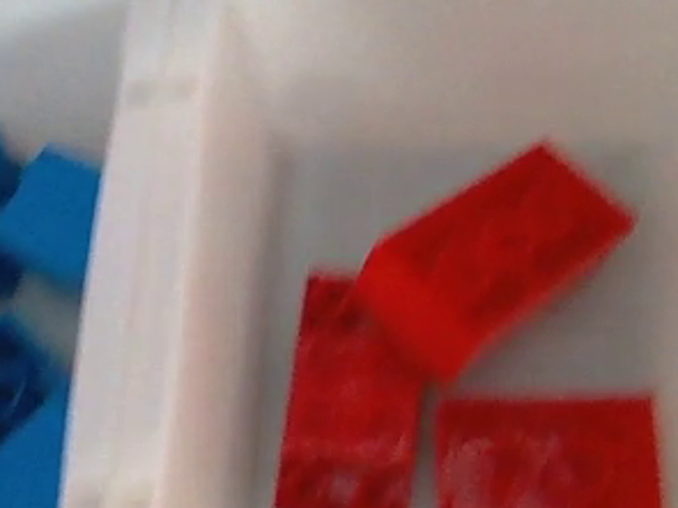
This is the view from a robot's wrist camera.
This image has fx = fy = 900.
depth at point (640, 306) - 0.239 metres
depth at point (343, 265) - 0.255 metres
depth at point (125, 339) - 0.171 metres
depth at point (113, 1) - 0.206 metres
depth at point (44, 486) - 0.208 metres
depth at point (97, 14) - 0.210 metres
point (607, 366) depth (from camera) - 0.235 metres
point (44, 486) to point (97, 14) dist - 0.113 metres
